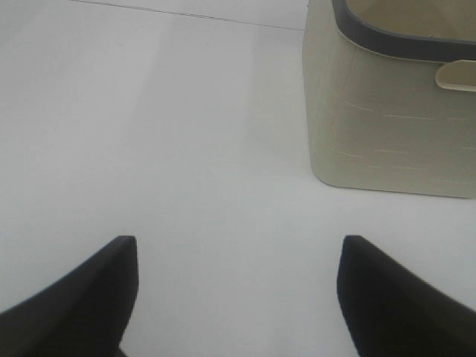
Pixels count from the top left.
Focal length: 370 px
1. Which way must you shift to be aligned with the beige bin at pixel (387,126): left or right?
Right.
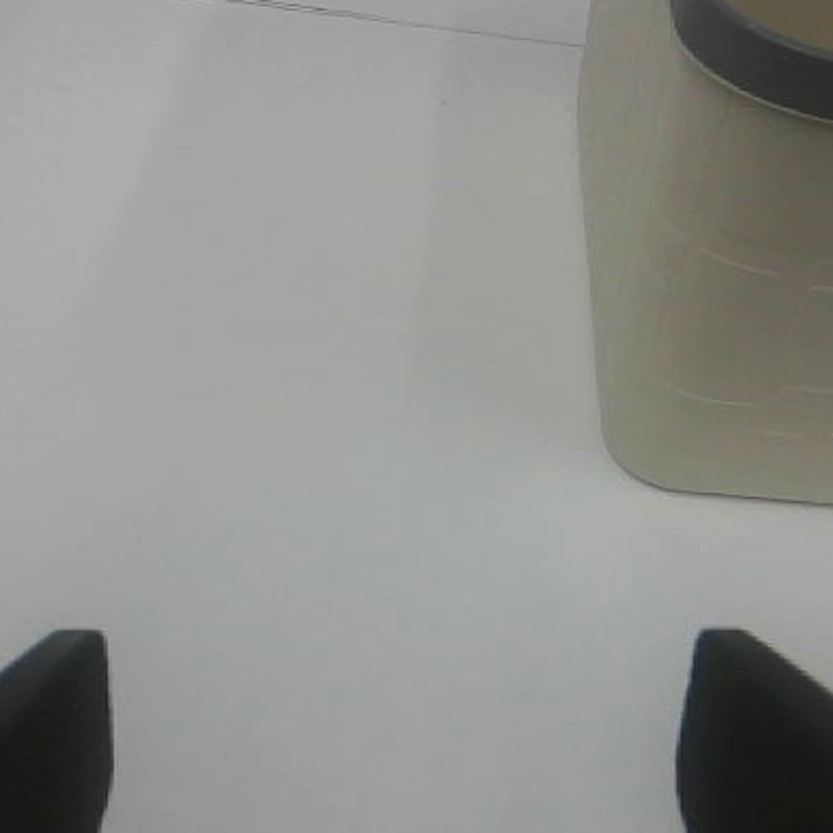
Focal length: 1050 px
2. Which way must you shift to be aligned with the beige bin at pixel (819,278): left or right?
Right.
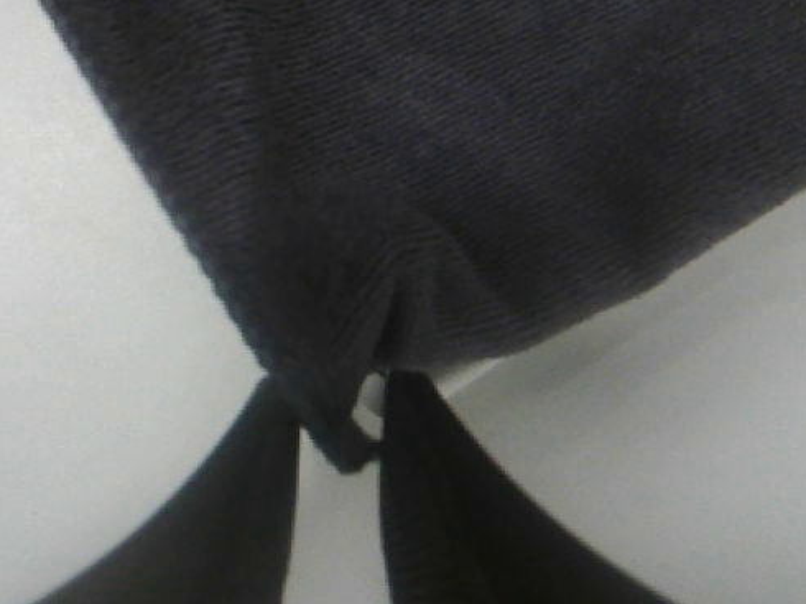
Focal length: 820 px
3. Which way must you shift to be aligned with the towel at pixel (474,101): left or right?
Right.
